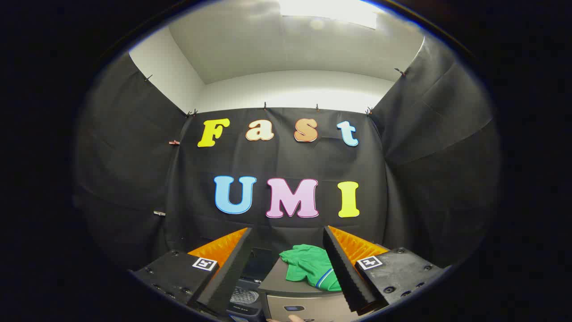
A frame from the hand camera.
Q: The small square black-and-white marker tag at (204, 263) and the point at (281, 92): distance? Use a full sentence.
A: Between the small square black-and-white marker tag at (204, 263) and the point at (281, 92), the distance is 186.8 cm.
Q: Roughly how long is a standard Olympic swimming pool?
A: 50 metres.
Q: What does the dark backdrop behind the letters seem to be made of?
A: Black fabric.
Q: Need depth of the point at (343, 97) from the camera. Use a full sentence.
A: From the lens, the point at (343, 97) is about 149.2 cm away.
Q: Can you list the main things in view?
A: I can see colourful letters, black curtains, a green cloth item, a boxy surface, and two gripper jaws with marker tags.
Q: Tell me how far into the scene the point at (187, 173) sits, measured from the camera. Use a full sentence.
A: The point at (187, 173) is at a depth of 99.9 cm.
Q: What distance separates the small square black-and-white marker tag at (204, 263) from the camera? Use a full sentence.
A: The distance between the lens and the small square black-and-white marker tag at (204, 263) is 5.7 cm.
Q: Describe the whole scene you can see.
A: Through a round fisheye view, I see a space enclosed by black curtains, with a pale wall and ceiling above. Large colourful letters hang on the back curtain in two rows. Below, my two gripper jaws with orange parts reach in from either side, with a bunched green cloth item on a boxy surface between them.
